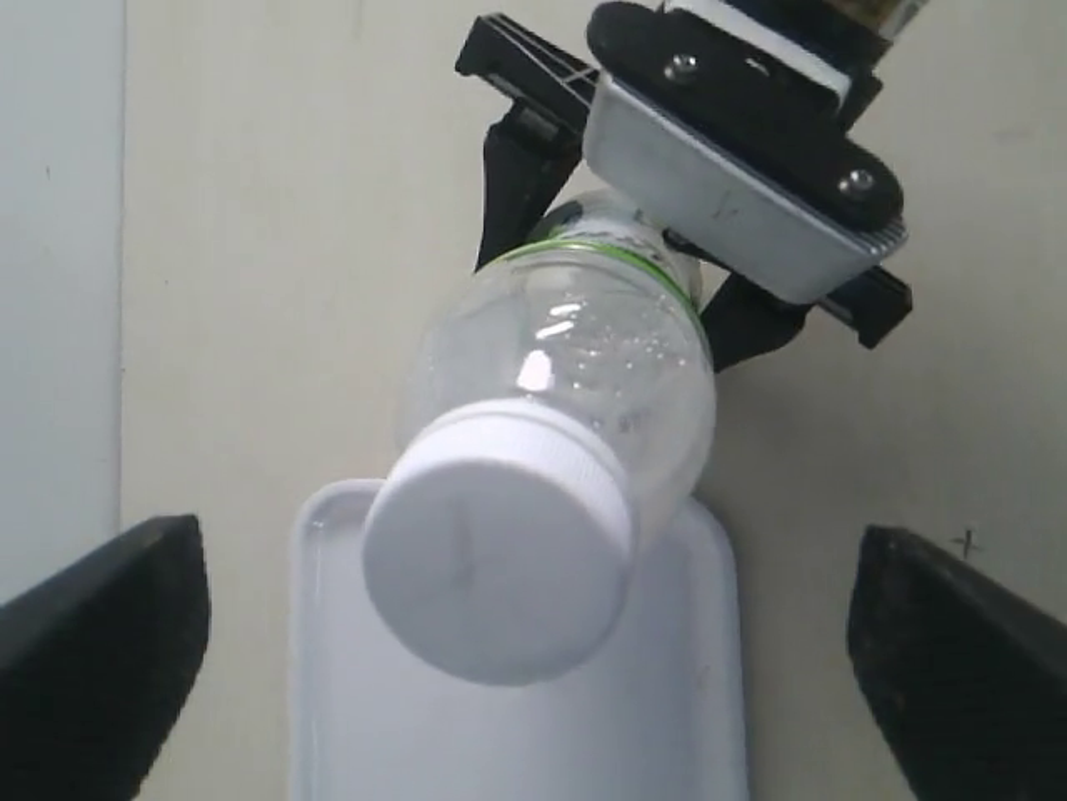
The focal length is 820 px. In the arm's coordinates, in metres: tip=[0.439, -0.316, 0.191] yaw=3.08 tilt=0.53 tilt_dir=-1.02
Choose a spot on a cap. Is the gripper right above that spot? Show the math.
Cap: at (495, 543)
Going straight down, the gripper lands at: (542, 582)
Gap right in the image: about -0.003 m
Gap up in the image: about 0.008 m
Image right, in the arm's axes = (cos(yaw), sin(yaw)) = (cos(3.08), sin(3.08)) = (-0.998, 0.062)
Image up, in the arm's axes = (-sin(yaw), cos(yaw)) = (-0.062, -0.998)
Move = gap right * image right + gap up * image up = -0.003 * (-0.998, 0.062) + 0.008 * (-0.062, -0.998) = (0.002, -0.008) m
New position = tip + move = (0.439, -0.316) + (0.002, -0.008) = (0.441, -0.324) m
Distance to move = sqrt(0.002^2 + (-0.008)^2) = 0.008 m
Lined up (within 0.02 m)? 0.008 < 0.02, so yes
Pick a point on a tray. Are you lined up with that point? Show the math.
Tray: at (325, 700)
Going straight down, the gripper lands at: (542, 582)
Gap right in the image: about -0.166 m
Gap up in the image: about -0.099 m
Image right, in the arm's axes = (cos(yaw), sin(yaw)) = (cos(3.08), sin(3.08)) = (-0.998, 0.062)
Image up, in the arm's axes = (-sin(yaw), cos(yaw)) = (-0.062, -0.998)
Move = gap right * image right + gap up * image up = -0.166 * (-0.998, 0.062) + (-0.099) * (-0.062, -0.998) = (0.172, 0.089) m
New position = tip + move = (0.439, -0.316) + (0.172, 0.089) = (0.611, -0.227) m
Distance to move = sqrt(0.172^2 + 0.089^2) = 0.194 m
Lined up (within 0.02 m)? 0.194 >= 0.02, so no
